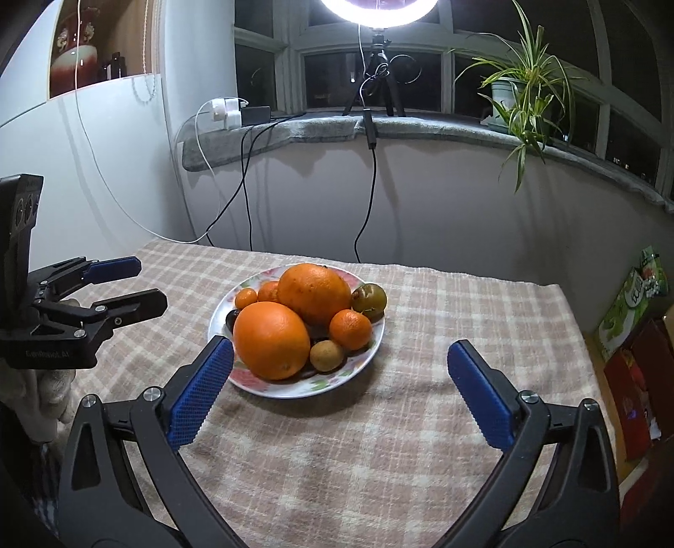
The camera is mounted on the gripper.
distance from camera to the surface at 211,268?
The surface at 211,268 sits about 37.7 cm away.
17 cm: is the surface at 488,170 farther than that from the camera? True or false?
True
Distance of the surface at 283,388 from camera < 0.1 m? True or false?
False
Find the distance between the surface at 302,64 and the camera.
It's about 95.4 cm away.
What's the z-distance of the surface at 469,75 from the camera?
The depth is 78.3 cm.
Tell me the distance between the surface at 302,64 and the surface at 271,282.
Straight line: 119.1 cm.
